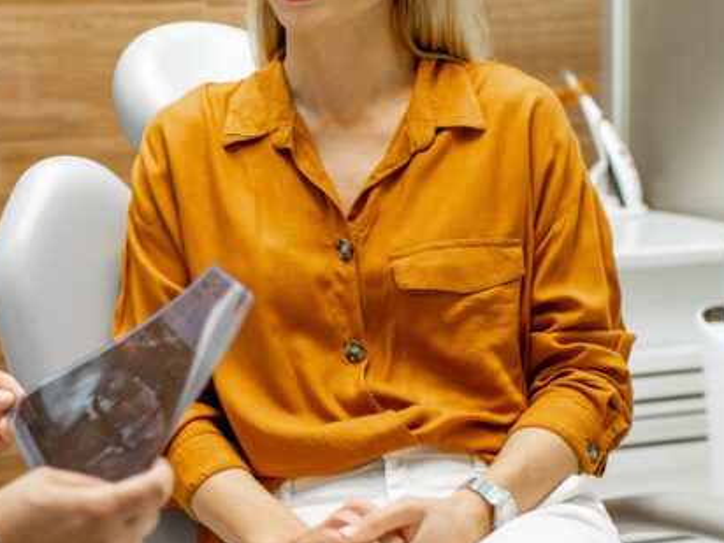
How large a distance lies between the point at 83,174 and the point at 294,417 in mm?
383

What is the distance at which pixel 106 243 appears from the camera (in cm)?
188

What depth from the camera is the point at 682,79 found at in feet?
11.6

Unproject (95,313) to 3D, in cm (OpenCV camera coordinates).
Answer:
(-30, 5, 184)

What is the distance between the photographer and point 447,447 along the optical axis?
1.78 m

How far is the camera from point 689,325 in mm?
2996

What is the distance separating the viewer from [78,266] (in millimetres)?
1839

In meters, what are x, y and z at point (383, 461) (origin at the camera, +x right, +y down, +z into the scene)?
(0.02, 0.20, 1.77)

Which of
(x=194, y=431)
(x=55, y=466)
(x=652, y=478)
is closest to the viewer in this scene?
(x=55, y=466)

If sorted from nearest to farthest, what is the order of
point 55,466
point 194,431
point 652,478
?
point 55,466
point 194,431
point 652,478

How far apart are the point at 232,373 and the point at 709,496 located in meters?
0.54

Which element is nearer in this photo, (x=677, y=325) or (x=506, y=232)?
(x=506, y=232)

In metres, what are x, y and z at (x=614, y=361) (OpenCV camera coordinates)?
(0.27, 0.10, 1.84)

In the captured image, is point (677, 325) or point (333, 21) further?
point (677, 325)

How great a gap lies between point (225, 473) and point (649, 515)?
0.49 meters

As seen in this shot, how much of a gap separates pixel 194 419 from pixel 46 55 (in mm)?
1514

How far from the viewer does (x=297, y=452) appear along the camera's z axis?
1750 millimetres

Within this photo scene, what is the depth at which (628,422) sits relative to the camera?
1864 millimetres

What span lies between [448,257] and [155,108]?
1.55ft

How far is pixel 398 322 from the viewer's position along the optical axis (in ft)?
5.99

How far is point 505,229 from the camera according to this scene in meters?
1.85

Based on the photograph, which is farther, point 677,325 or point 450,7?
point 677,325

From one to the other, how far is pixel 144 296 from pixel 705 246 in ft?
4.69
